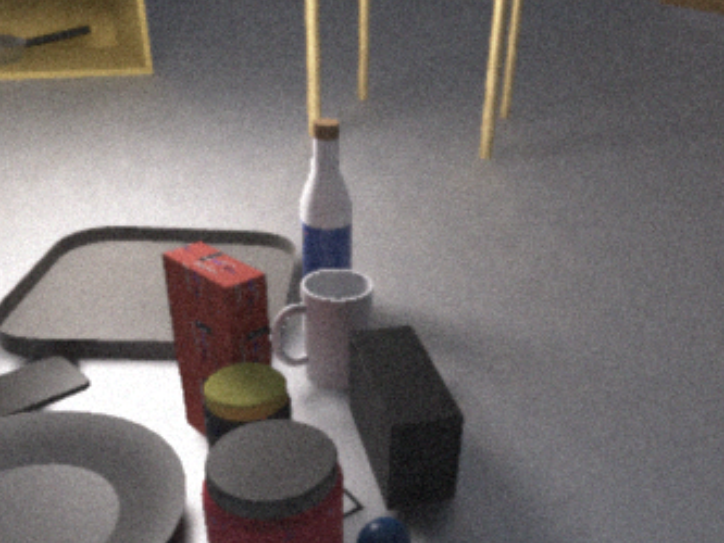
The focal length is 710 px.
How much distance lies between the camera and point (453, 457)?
588 mm

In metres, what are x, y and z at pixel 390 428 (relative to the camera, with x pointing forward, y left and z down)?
(0.560, -0.023, 0.126)

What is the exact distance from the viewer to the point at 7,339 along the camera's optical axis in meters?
0.813

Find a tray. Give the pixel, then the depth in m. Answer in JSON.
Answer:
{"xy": [122, 292], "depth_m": 0.946}

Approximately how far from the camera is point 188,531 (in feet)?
1.909

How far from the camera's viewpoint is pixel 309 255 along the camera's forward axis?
0.882 m

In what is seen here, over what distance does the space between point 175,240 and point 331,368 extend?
43.3cm

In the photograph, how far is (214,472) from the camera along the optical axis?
0.432 meters

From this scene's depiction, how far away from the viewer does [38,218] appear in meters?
1.161

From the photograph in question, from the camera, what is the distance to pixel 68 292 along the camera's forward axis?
37.14 inches

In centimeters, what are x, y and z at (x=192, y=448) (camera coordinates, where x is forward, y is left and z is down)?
(67.5, 15.5, 16.6)

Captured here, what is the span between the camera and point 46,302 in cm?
91.7
